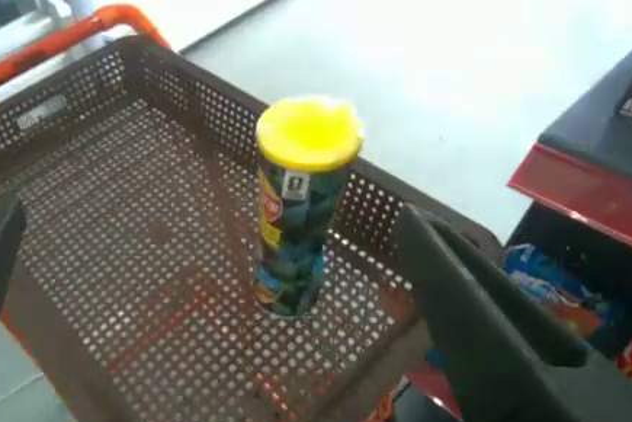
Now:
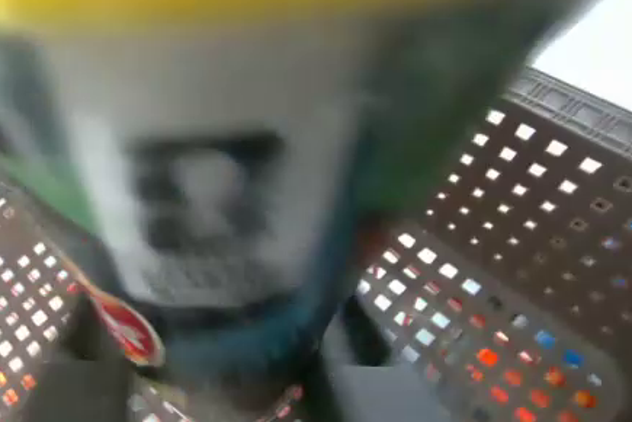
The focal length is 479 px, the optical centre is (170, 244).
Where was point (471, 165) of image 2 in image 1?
[359, 207]
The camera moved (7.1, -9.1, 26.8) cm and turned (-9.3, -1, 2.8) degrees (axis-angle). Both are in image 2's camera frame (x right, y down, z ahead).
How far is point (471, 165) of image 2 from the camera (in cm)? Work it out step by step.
In image 1: (359, 207)
Lens distortion: small
Without the rotation = (359, 207) rotated by (9.3, 1, -2.8) degrees = (370, 117)
Shift in x = 370 - 471 = -101 px
Pixels from centre = 370 - 170 = 200 px
Depth = (focal length × move right - pixels from centre × move ahead) / shift = (479 × 7.1 - 200 × 26.8) / (-101) = (3400.9 - 5360) / (-101) = -1959.1 / (-101) = 19.4 cm
